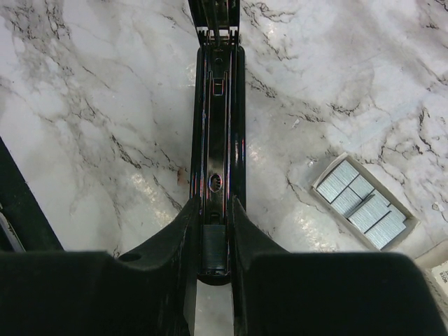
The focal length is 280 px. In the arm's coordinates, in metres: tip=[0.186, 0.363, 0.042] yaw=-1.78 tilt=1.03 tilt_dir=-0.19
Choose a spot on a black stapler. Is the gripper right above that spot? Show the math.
Black stapler: pixel (218, 126)
Spot straight below the gripper: (214, 205)
Error right in the picture ≈ 0.003 m
Error up in the picture ≈ 0.042 m
Picture right, in the arm's axes = (cos(yaw), sin(yaw)) = (cos(-1.78), sin(-1.78)) = (-0.208, -0.978)
Picture up, in the arm's axes = (-sin(yaw), cos(yaw)) = (0.978, -0.208)
Move = error right × picture right + error up × picture up = 0.003 × (-0.208, -0.978) + 0.042 × (0.978, -0.208) = (0.040, -0.012) m
Target = tip + move = (0.186, 0.363) + (0.040, -0.012) = (0.226, 0.351) m
Distance to move = √(0.040² + (-0.012)²) = 0.042 m
Lined up (within 0.02 m)? 0.042 ≥ 0.02, so no
